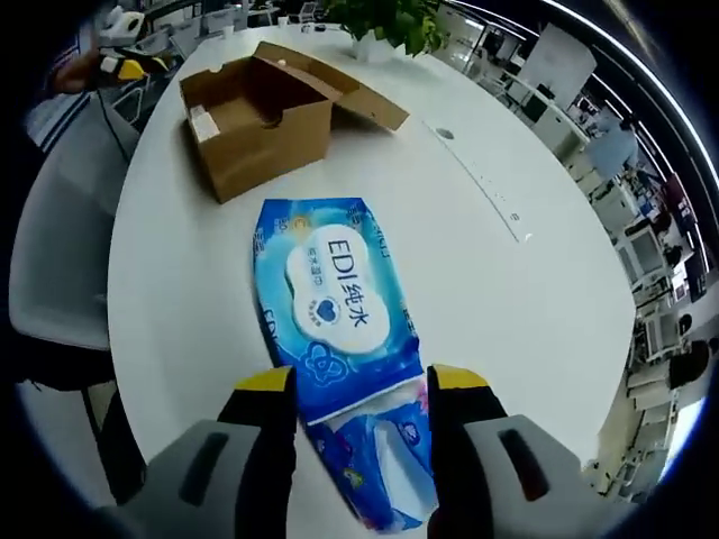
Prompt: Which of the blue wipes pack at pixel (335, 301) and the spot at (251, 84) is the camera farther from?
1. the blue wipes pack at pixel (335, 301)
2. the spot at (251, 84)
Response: 2

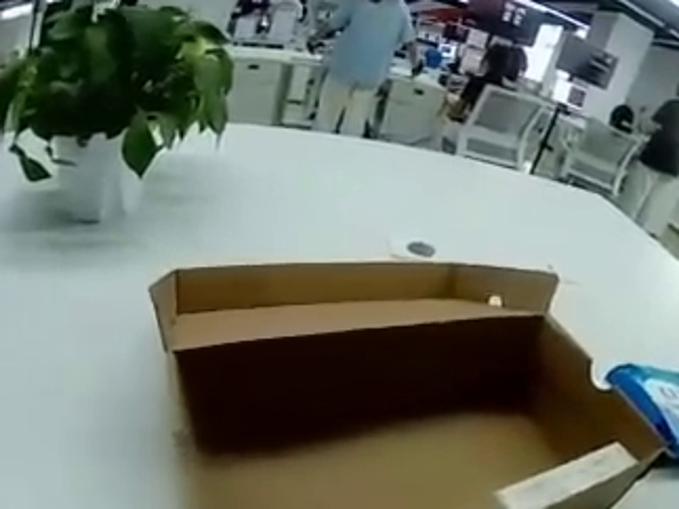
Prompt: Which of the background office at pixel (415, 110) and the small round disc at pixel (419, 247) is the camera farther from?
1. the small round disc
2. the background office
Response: 2

